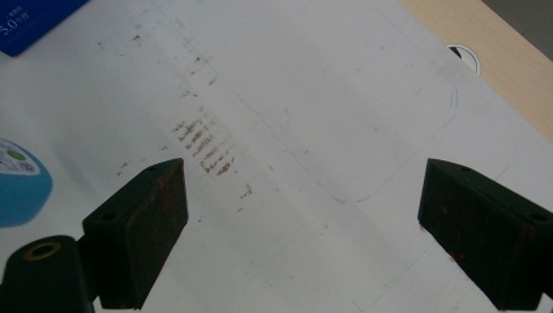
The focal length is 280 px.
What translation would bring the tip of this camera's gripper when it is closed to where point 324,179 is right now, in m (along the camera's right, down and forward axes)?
(0.041, 0.017, 0.184)

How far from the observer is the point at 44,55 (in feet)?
1.05

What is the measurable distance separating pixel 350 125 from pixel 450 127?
109 mm

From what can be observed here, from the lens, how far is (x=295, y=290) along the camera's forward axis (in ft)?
0.91

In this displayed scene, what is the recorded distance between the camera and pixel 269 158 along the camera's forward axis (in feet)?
0.99

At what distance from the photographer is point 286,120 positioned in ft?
1.01

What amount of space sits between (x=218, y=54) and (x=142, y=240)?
288mm

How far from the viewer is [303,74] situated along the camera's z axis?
315 mm

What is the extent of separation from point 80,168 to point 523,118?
0.48m

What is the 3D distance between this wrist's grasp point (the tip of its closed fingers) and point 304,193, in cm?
18.6

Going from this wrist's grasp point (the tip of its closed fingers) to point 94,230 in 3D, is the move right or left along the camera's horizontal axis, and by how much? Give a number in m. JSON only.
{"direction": "left", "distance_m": 0.049}

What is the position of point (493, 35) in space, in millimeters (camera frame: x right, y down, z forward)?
(268, -149, 347)

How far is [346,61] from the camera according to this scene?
318 mm

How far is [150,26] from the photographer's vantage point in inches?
12.86

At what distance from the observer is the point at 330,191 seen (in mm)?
294

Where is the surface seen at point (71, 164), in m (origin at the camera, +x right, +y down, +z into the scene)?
(-0.219, 0.009, 0.301)

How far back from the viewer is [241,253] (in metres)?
0.28

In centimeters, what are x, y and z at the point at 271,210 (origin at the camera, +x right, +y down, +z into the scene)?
(-0.4, 5.6, 29.1)

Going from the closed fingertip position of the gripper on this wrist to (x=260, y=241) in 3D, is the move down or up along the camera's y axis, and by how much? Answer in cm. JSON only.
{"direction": "down", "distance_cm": 8.0}

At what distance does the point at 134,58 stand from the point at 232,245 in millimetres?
236

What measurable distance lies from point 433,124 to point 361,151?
0.278ft

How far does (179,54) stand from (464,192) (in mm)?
319
